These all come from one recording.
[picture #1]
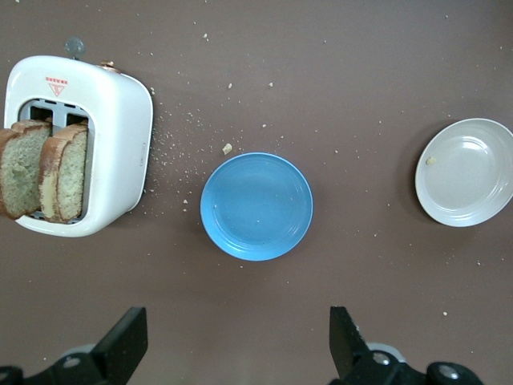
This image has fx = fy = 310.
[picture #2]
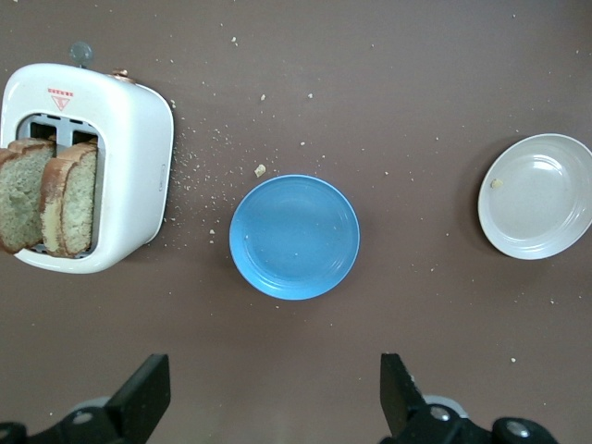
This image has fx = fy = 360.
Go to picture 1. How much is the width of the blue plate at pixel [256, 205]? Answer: about 19.9cm
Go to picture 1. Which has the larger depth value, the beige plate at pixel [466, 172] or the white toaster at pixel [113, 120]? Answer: the beige plate
